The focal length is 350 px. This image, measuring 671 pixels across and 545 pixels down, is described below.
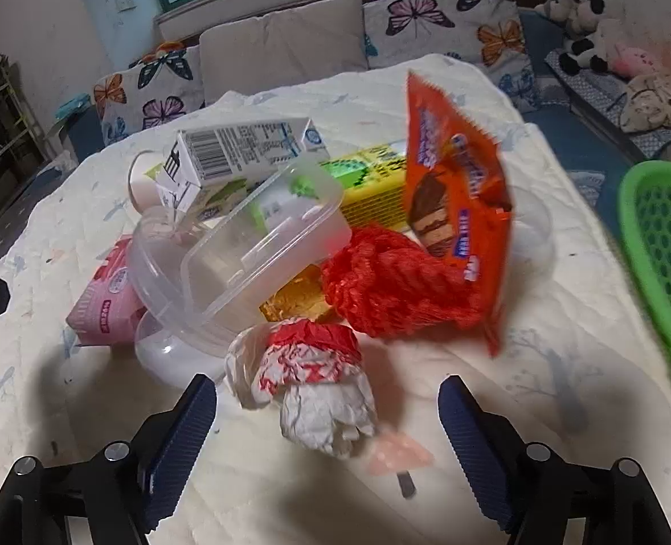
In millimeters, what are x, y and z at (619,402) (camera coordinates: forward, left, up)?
(117, -136, -59)

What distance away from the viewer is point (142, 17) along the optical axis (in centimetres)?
132.1

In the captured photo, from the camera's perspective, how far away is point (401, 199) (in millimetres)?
200

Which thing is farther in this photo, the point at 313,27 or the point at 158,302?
the point at 313,27

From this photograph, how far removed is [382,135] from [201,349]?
268mm

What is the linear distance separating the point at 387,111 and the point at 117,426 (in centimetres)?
39.1

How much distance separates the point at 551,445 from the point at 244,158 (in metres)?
0.22

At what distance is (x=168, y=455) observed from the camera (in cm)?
7.1

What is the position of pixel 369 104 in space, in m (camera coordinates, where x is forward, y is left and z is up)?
(0.395, -0.042, 0.206)

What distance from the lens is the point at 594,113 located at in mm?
799

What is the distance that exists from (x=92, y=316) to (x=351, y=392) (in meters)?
0.17

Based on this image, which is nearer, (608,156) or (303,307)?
(303,307)

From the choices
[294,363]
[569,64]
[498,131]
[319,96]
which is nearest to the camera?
[294,363]

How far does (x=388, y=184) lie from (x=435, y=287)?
0.331 feet

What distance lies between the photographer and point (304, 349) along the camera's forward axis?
122mm

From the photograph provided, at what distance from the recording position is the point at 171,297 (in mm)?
132

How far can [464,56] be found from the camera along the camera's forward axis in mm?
896

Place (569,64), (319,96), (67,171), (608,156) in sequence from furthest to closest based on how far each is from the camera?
1. (67,171)
2. (569,64)
3. (608,156)
4. (319,96)

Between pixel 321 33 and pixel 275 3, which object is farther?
pixel 275 3

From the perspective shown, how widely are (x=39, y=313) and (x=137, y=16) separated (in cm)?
190.3

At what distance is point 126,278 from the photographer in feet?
0.66

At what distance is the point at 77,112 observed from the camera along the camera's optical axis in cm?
119.2

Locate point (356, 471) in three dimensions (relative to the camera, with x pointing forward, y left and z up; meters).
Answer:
(0.131, -0.009, -0.084)
